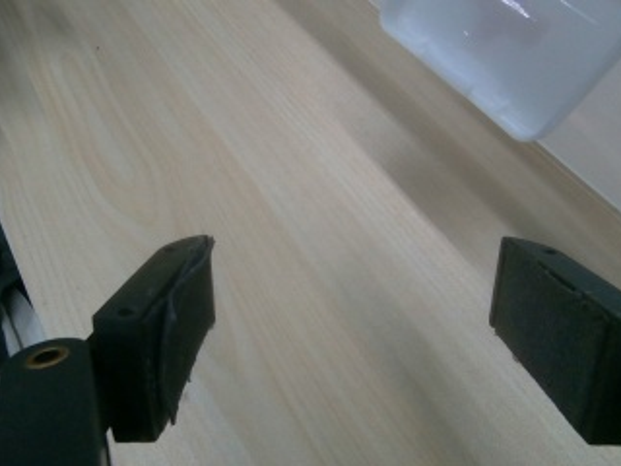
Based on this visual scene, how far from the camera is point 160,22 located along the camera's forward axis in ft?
0.76

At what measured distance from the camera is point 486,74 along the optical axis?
124 millimetres

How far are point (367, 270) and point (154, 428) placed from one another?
0.11 m

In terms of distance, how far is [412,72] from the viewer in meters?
0.20

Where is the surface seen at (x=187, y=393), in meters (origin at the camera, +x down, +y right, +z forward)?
(0.061, -0.047, 0.160)

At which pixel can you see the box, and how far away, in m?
[524, 59], 0.117 m

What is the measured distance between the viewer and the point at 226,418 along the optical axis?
0.15 metres

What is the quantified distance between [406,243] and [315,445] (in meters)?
0.08

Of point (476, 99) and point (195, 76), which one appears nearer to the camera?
point (476, 99)

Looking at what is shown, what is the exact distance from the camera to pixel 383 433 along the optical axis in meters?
0.14

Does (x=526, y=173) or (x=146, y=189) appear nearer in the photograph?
(x=526, y=173)

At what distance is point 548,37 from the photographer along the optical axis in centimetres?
11.1

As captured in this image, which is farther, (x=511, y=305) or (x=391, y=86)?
(x=391, y=86)

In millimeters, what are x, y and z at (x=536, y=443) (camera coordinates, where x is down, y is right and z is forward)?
(69, 74, 137)

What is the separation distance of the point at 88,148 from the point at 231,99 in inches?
3.00

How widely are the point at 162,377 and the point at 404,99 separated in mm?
161

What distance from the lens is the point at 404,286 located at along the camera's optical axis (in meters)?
0.16

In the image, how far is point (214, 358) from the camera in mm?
164
